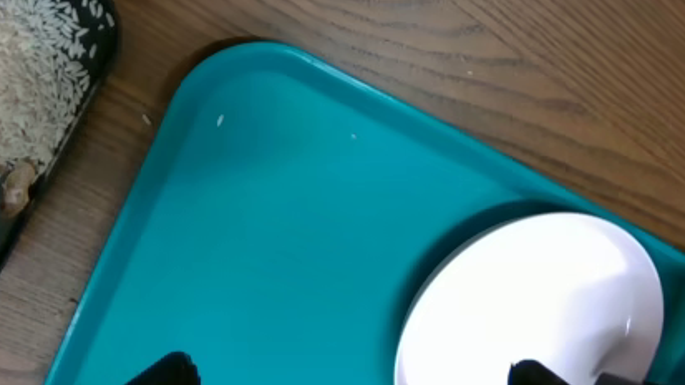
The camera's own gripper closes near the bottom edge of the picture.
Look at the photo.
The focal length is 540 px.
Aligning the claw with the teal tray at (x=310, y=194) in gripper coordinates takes 0.023 m to the left and 0.059 m down.
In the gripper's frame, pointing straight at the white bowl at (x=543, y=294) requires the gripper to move down.
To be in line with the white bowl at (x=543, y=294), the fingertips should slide 0.121 m to the right.
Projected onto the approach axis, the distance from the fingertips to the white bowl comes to 0.211 m.
